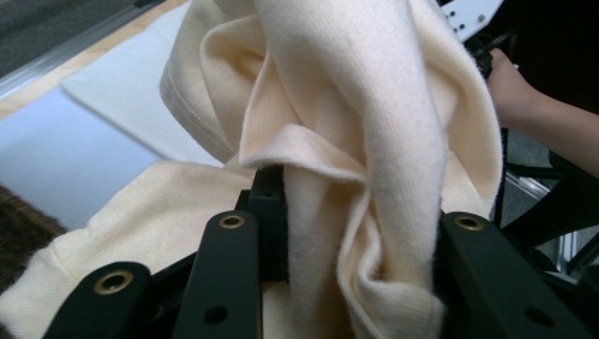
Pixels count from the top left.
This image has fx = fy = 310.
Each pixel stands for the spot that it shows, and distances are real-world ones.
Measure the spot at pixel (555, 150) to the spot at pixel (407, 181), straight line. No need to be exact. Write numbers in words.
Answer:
forty-five centimetres
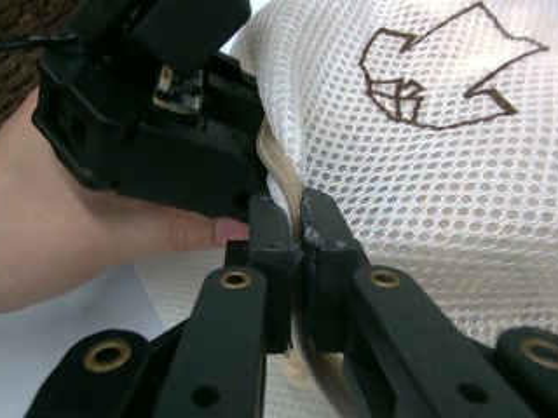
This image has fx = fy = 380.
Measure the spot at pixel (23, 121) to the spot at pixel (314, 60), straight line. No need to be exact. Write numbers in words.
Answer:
twelve centimetres
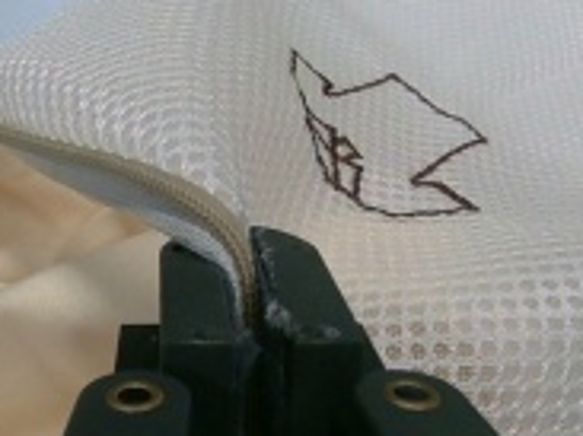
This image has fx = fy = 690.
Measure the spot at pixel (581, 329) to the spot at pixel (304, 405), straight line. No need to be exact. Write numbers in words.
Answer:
seven centimetres
